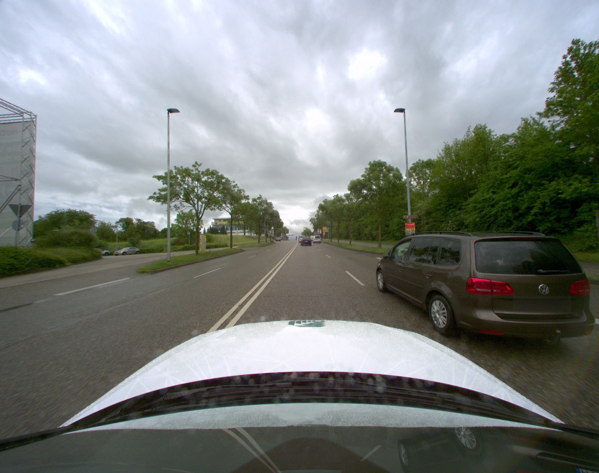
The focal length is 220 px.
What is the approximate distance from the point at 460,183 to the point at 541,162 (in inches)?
264

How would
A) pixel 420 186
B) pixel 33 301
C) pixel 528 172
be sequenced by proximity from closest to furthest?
pixel 33 301
pixel 528 172
pixel 420 186

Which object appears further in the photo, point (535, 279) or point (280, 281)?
point (280, 281)

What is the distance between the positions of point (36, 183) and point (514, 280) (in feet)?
76.6

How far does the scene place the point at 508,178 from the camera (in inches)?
512

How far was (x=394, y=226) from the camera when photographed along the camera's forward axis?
101ft

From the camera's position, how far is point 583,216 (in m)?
10.2

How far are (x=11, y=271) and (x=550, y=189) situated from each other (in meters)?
26.4

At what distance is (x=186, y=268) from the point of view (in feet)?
42.4

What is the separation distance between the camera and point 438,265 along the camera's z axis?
3636 millimetres

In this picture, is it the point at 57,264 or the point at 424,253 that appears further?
the point at 57,264

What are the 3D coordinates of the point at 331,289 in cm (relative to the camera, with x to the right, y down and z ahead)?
(82, 157, 654)

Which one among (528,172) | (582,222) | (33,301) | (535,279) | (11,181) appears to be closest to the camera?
(535,279)

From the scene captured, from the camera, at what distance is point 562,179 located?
1145 cm

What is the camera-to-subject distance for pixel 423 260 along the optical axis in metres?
4.12

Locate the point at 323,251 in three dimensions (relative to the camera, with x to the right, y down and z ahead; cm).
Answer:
(207, 166, 2349)

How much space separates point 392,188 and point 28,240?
25126 mm

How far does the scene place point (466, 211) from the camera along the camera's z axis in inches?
704

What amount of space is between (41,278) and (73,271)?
2263mm

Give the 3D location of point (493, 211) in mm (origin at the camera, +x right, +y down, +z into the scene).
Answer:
(11796, -1466, 13967)

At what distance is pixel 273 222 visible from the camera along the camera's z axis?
61.5m

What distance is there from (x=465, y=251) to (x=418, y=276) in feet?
3.59
